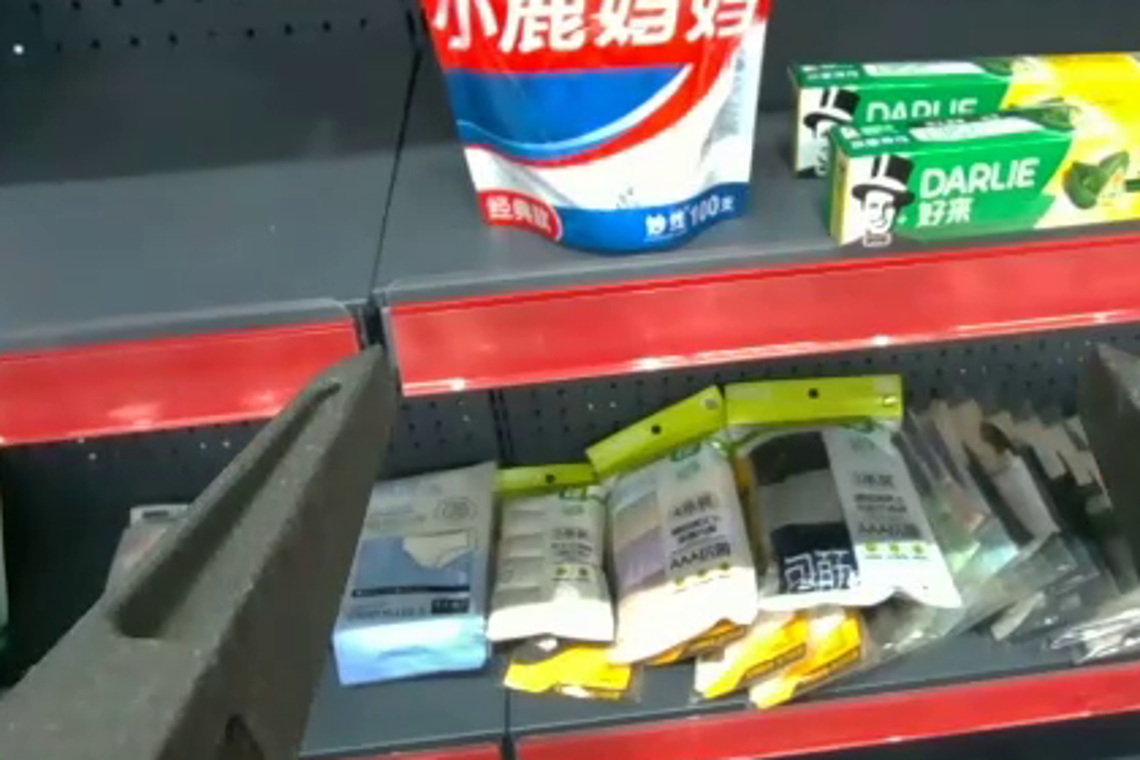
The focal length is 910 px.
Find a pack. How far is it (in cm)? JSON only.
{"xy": [595, 17], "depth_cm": 35.4}
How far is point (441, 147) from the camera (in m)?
0.49
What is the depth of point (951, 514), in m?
0.77
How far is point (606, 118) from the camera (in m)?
0.37
